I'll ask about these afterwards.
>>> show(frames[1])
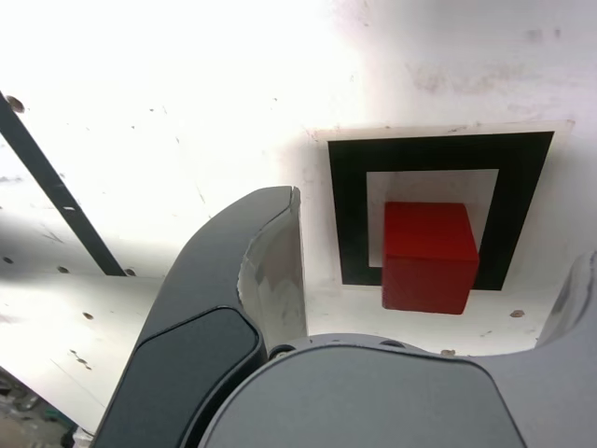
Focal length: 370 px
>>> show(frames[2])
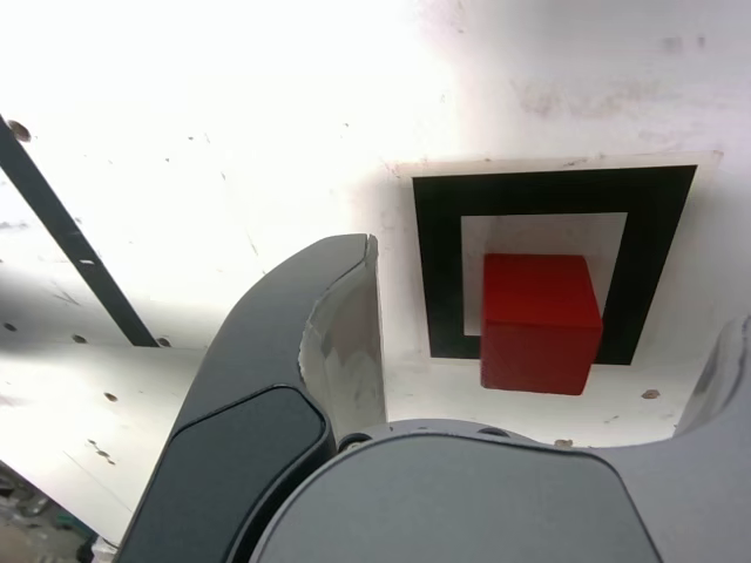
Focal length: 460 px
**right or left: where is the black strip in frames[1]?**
left

